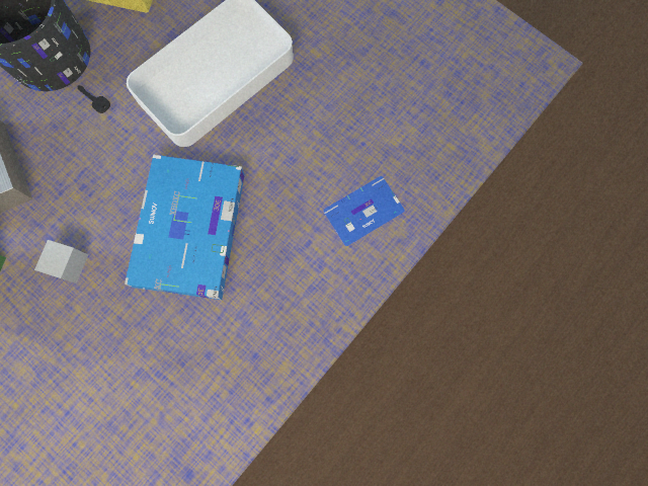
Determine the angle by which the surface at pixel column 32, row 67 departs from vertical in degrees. About 2 deg.
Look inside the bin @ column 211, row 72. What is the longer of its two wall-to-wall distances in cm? About 18.9cm.
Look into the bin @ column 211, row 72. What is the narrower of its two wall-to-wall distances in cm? About 10.2cm.
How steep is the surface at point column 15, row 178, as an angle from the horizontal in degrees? About 90 deg.
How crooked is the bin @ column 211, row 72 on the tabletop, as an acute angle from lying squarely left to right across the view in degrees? About 43 deg.
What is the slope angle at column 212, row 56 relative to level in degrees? About 0 deg.
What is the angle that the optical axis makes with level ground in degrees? About 77 deg.
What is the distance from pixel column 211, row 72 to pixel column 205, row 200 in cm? About 18.3cm.
